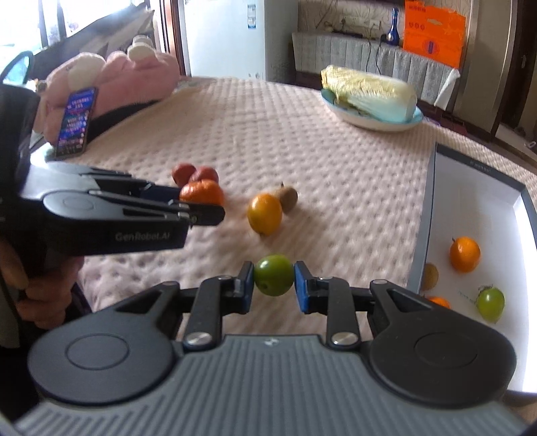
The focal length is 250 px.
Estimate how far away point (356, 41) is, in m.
1.37
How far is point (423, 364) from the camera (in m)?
0.04
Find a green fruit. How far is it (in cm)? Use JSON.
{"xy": [274, 274], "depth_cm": 13.1}
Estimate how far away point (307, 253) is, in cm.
21.7
